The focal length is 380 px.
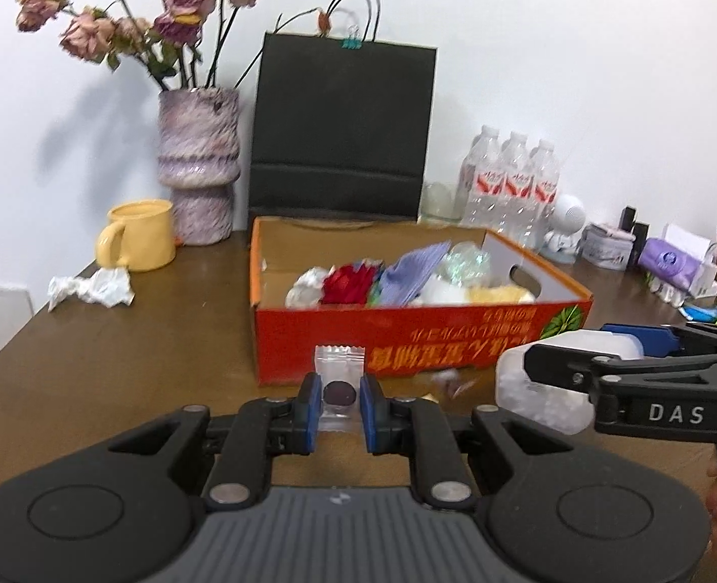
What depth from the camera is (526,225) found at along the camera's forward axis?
0.673 meters

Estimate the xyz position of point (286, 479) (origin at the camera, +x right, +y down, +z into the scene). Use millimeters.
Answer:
(-43, 114, 205)

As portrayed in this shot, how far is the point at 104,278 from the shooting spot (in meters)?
0.375

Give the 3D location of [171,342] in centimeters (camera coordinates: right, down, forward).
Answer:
(-17.1, 4.7, 31.6)

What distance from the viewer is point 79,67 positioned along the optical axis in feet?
1.524

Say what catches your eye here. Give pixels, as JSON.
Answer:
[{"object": "clear sachet", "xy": [339, 385]}]

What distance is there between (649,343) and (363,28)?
1.985 ft

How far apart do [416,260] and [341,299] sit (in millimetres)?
99

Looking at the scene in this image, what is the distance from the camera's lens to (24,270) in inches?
23.93

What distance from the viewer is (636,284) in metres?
0.625

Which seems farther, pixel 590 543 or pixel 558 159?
pixel 558 159

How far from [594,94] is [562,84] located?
9.1cm

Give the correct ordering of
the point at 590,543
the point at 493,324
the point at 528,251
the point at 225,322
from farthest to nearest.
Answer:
the point at 528,251
the point at 225,322
the point at 493,324
the point at 590,543

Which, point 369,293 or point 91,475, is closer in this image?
point 91,475

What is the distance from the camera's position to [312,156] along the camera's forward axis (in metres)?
0.509

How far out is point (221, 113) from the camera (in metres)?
0.468

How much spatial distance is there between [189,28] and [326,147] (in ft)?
0.834

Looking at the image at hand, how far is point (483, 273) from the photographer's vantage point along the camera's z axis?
1.405 ft
